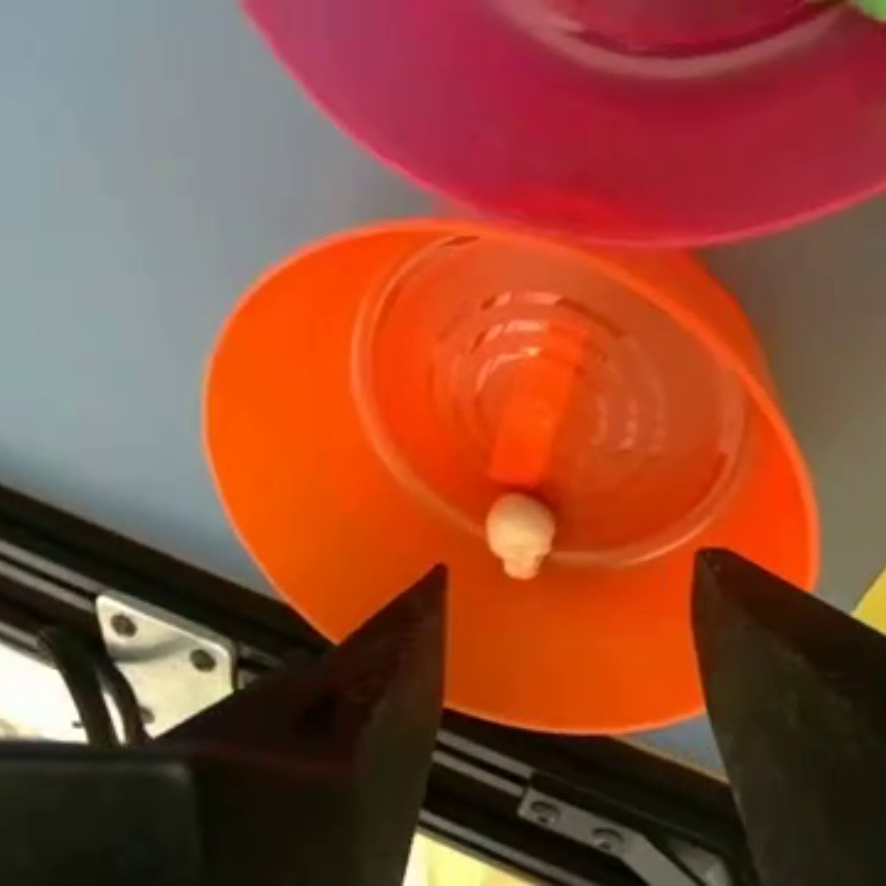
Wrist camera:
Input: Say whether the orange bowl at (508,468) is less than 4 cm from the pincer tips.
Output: No
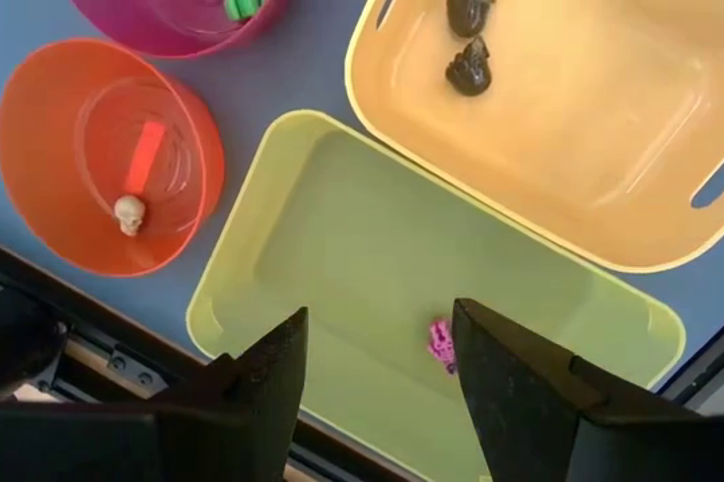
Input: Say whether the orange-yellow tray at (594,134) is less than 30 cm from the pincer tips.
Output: Yes
